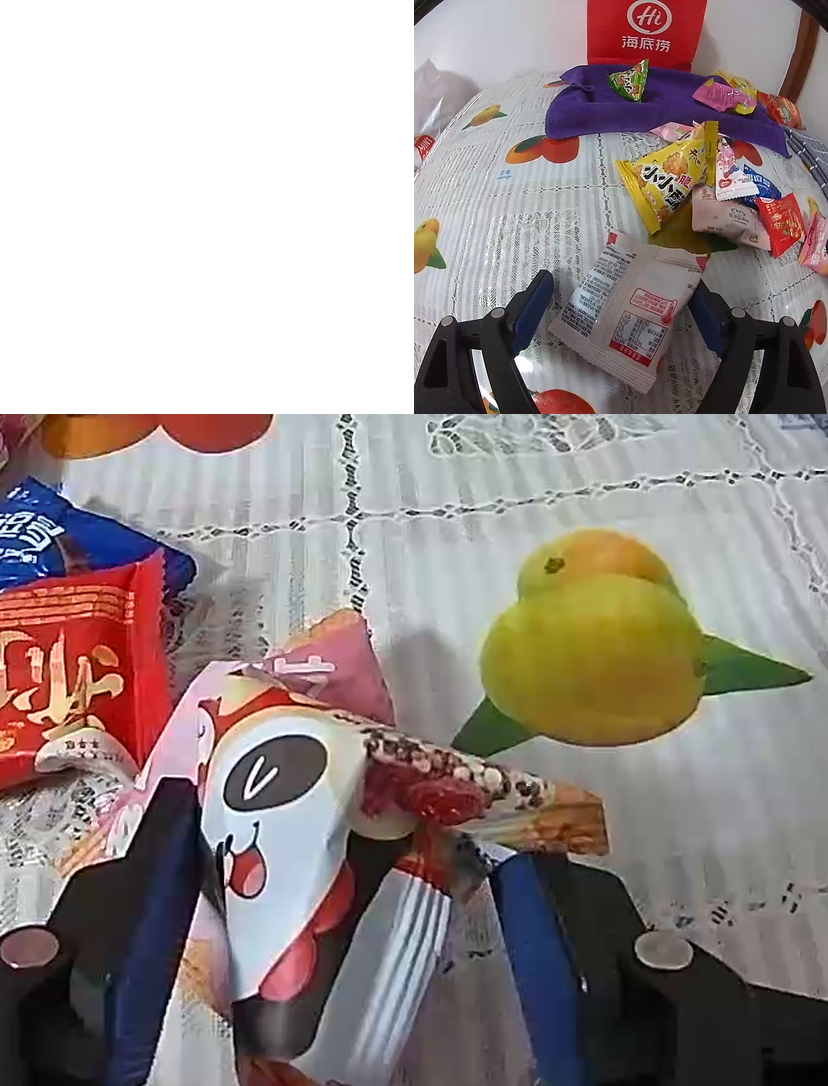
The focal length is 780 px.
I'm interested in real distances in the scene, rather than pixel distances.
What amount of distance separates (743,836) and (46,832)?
0.148m

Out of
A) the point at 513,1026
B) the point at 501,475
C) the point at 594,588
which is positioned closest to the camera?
the point at 513,1026

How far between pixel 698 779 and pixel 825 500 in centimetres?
10.5

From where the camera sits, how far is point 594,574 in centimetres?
18.8

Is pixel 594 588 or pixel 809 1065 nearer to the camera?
pixel 809 1065

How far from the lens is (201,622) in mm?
188

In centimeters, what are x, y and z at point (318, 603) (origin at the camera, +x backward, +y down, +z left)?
(-18.9, -3.6, 2.4)

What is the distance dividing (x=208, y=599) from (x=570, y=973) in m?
0.147

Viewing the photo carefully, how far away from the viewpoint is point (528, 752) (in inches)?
6.45

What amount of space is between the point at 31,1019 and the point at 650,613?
6.32 inches

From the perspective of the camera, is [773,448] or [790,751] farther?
[773,448]

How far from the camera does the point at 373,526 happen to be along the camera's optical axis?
0.201m

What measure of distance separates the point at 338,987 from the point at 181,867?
0.024 m

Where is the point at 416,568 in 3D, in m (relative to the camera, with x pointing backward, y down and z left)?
(-0.193, -0.046, -0.001)

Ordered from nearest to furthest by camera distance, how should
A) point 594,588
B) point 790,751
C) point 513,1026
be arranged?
point 513,1026 < point 790,751 < point 594,588

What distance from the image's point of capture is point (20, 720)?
149 mm

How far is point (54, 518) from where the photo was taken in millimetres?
183

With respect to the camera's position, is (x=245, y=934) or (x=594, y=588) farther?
(x=594, y=588)

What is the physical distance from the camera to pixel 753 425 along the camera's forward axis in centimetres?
21.5

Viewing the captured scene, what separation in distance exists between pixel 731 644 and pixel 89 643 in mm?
147

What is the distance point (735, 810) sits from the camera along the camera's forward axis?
6.07 inches

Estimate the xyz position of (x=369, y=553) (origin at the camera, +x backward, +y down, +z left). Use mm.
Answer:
(-197, -51, 11)

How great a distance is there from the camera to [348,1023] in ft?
0.287
